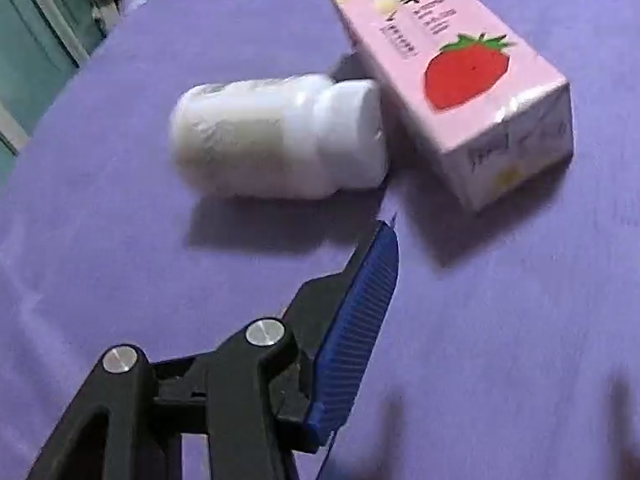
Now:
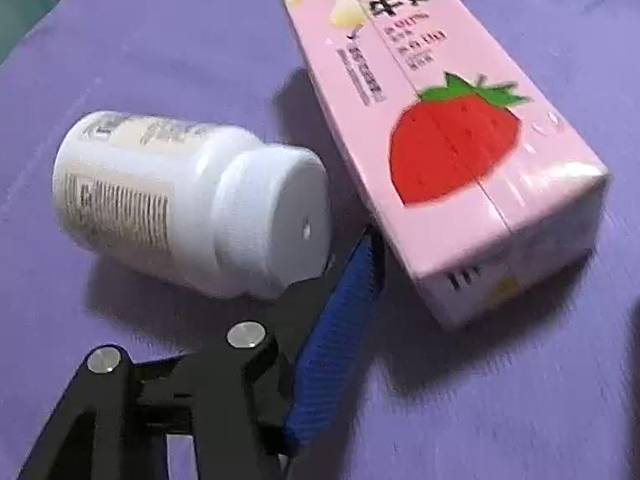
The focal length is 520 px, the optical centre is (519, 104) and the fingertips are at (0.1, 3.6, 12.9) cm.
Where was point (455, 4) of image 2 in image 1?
out of view
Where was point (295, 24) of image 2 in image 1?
[346, 15]
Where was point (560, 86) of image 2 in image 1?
[541, 38]
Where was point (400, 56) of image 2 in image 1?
[426, 27]
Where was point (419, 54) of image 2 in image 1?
[439, 24]
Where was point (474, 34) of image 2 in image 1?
[476, 8]
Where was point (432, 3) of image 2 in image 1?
out of view
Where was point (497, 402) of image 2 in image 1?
[507, 271]
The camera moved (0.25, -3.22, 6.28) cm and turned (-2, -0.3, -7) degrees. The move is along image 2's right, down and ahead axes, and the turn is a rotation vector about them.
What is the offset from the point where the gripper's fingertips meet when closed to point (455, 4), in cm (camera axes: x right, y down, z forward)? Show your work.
Same point in image 1: out of view, so can't triangulate
Depth ≈ 14.8 cm
Right of the camera = (x - centre x) · depth / focal length = (455 - 519) · 14.8 / 520 = -1.8 cm
Down from the camera = (y - centre y) · depth / focal length = (4 - 104) · 14.8 / 520 = -2.8 cm
From the fingertips = (right, down, depth) - fingertips = (-1.8, -2.8, 14.8) - (0.1, 3.6, 12.9) = (-1.9, -6.4, 1.9) cm
Between the fingers? no
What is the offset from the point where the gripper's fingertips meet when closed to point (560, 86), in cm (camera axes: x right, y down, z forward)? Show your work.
Same point in image 1: (541, 38)
Lens distortion: small
Corrected for the turn = (541, 38) rotated by (2, 0.3, 7) degrees = (553, 23)
Disparity in y = 23 - 86 = -63 px
Pixels from centre = 23 - 104 = -81 px
Depth = (focal length · move down - pixels from centre · move ahead) / disparity = (520 · (-3.22) - (-81) · 6.28) / (-63) = (-1674.4 - (-508.68)) / (-63) = -1165.72 / (-63) = 18.5 cm
Right of the camera = (x - centre x) · depth / focal length = (560 - 519) · 18.5 / 520 = 1.5 cm
Down from the camera = (y - centre y) · depth / focal length = (86 - 104) · 18.5 / 520 = -0.6 cm
From the fingertips = (right, down, depth) - fingertips = (1.5, -0.6, 18.5) - (0.1, 3.6, 12.9) = (1.4, -4.2, 5.6) cm
Between the fingers? no
